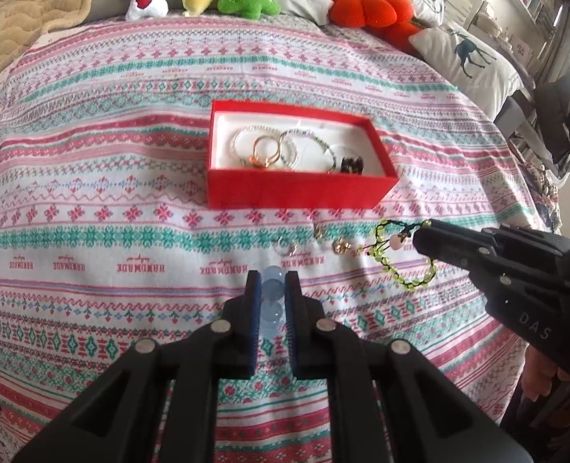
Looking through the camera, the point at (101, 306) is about 15cm away.
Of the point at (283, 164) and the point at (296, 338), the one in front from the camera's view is the point at (296, 338).
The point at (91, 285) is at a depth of 15cm.
